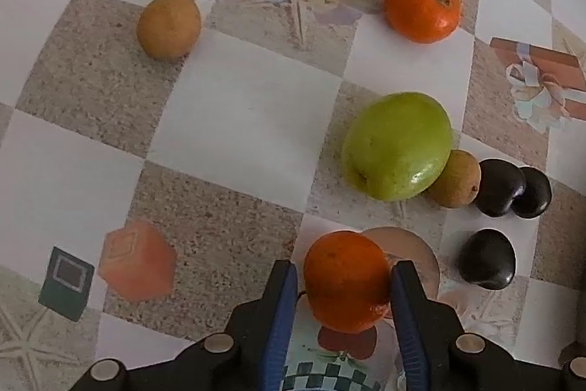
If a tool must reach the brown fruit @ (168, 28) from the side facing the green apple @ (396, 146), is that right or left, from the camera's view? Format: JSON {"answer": "right"}
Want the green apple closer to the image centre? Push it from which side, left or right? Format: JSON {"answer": "right"}
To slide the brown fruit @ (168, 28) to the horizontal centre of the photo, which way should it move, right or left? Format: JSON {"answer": "right"}
